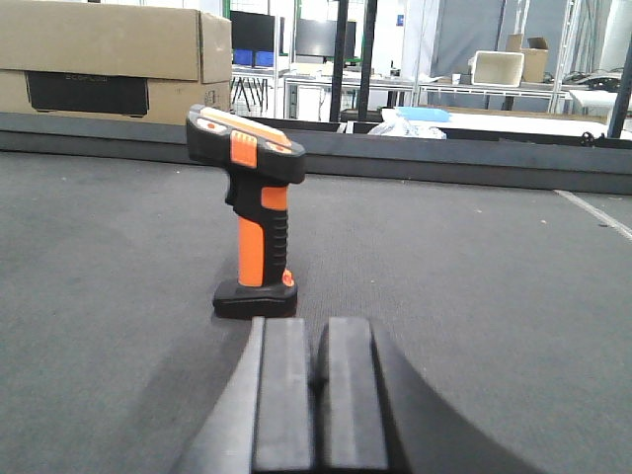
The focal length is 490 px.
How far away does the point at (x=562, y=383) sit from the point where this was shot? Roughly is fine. The point at (x=562, y=383) lies at roughly 38 centimeters from the camera.
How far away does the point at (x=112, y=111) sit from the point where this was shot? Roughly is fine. The scene depth at the point at (x=112, y=111) is 100 centimeters.
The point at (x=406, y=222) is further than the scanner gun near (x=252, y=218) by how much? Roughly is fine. Along the optical axis, the point at (x=406, y=222) is offset behind the scanner gun near (x=252, y=218) by 31 centimeters.
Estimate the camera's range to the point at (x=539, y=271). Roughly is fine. Looking through the camera, the point at (x=539, y=271) is about 58 centimeters away.
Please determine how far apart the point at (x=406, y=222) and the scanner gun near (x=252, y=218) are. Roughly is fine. The distance separating the point at (x=406, y=222) and the scanner gun near (x=252, y=218) is roughly 36 centimeters.
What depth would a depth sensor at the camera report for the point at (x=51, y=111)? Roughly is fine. The camera's distance to the point at (x=51, y=111) comes out to 100 centimeters.
